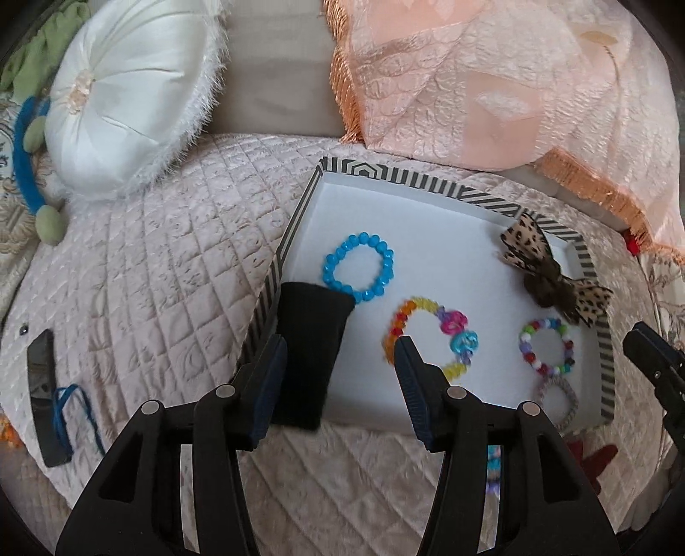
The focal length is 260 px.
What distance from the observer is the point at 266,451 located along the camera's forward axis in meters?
0.15

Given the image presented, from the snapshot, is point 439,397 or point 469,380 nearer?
point 439,397

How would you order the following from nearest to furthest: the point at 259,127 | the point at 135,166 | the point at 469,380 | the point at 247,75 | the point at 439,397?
the point at 439,397 < the point at 469,380 < the point at 135,166 < the point at 247,75 < the point at 259,127

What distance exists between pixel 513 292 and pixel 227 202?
1.015 feet

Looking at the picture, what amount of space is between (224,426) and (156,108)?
1.081 feet

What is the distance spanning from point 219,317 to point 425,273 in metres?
0.18

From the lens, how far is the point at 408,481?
5.46 inches

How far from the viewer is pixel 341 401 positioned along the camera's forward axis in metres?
0.17

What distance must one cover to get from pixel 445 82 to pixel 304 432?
1.278ft

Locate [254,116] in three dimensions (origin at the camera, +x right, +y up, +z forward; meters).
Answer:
(-0.136, 0.265, 0.353)

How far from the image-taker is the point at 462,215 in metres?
0.26

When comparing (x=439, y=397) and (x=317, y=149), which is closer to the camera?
(x=439, y=397)

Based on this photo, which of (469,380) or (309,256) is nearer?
(469,380)

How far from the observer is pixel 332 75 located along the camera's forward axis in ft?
0.80

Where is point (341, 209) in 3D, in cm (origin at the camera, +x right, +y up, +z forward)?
(0.2, 6.9, 25.2)

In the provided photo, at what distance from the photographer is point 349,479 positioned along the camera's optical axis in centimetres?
14.0

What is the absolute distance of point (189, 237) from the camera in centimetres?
23.8

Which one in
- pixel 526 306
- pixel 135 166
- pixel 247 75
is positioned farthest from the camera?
pixel 247 75

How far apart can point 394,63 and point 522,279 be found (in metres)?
0.28

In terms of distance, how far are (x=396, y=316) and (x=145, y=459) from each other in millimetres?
183

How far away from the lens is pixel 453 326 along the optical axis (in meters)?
0.20

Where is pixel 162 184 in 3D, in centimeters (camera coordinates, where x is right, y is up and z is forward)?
(-23.6, 12.8, 27.9)

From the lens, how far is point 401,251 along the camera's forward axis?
23.0cm
